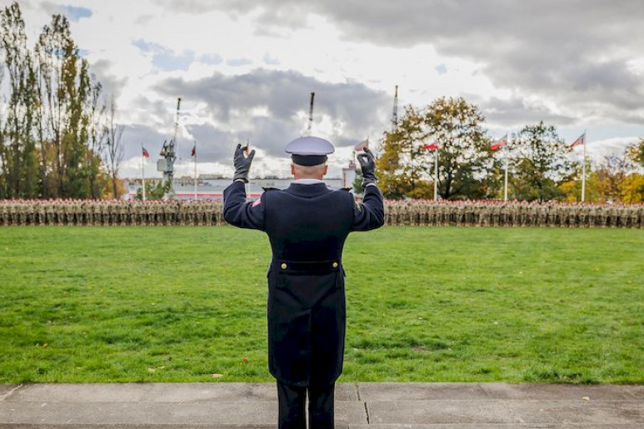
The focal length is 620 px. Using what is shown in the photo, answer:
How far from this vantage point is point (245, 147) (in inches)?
161

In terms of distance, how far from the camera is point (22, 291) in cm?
1066

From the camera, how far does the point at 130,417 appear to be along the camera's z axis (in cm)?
468

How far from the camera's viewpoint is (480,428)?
448 centimetres

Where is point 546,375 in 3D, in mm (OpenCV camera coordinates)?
(2251, 1611, 6167)

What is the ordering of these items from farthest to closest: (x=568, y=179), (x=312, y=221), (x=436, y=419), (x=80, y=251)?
(x=568, y=179)
(x=80, y=251)
(x=436, y=419)
(x=312, y=221)

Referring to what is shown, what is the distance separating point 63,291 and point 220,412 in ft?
22.8

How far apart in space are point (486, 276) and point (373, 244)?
25.3ft

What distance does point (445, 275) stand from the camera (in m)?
13.1

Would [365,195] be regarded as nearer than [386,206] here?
Yes

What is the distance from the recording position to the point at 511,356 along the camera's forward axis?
22.8 ft

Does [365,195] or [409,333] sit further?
[409,333]

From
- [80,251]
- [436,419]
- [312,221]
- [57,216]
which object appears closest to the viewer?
[312,221]

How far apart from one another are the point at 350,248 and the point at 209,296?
8834mm

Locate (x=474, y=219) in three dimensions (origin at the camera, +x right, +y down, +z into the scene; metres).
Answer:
(8.26, 0.29, 33.74)

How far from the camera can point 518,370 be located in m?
6.36

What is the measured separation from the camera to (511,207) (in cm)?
3364

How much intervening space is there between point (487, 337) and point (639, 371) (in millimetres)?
1893

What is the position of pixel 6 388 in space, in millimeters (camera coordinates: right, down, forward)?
(-2855, 1574, 5507)

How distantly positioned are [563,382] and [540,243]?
16315 mm

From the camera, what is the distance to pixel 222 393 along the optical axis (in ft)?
17.6

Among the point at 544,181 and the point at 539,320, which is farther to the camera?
the point at 544,181

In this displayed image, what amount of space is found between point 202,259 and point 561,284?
8.58 metres
